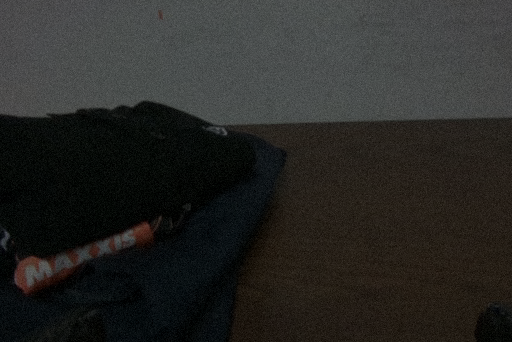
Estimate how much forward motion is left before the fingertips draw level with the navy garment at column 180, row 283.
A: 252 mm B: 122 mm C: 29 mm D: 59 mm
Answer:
B
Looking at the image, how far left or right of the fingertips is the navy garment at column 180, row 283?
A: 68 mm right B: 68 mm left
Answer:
B
